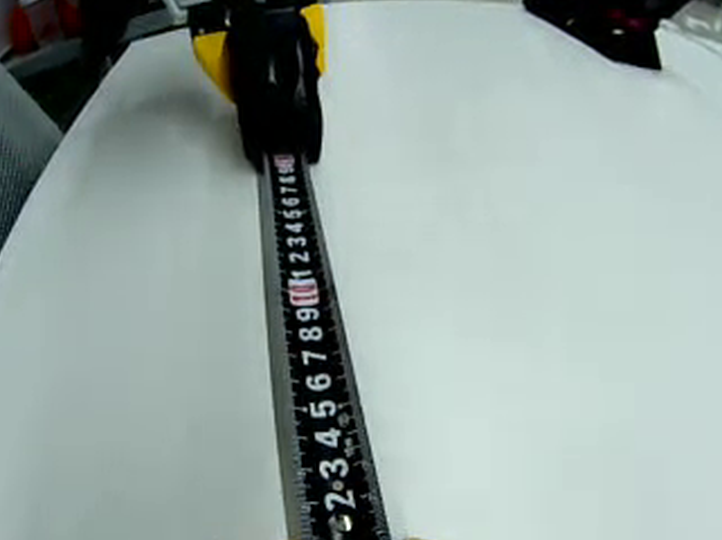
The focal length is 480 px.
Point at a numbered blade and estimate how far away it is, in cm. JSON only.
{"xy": [334, 498], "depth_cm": 12.4}
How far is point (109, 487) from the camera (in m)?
0.14
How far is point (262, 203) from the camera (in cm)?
22.5
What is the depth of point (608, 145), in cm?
26.6
